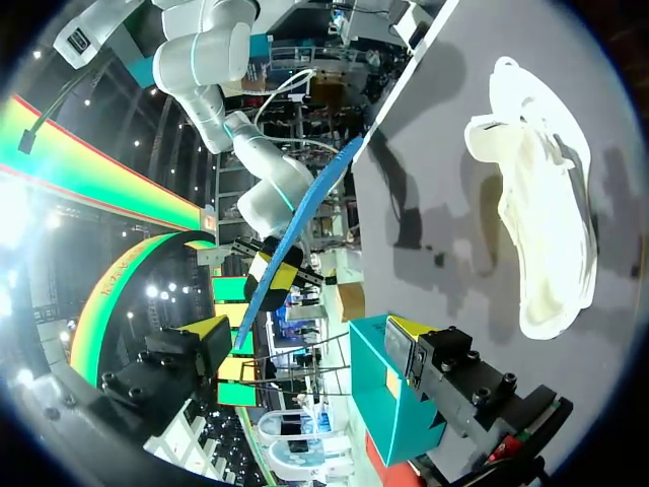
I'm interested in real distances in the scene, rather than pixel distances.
<question>Based on this photo, what's the distance between the spot at (x=364, y=118) and the spot at (x=217, y=351)?</question>
<answer>2.93 metres</answer>
<question>If you measured straight from the spot at (x=258, y=327) to the spot at (x=197, y=223) with a ruler, what would you get?</question>
<answer>3.74 metres</answer>
<question>Give the 3D distance separating the spot at (x=458, y=340) and the spot at (x=143, y=325).</question>
<answer>5.79 metres</answer>
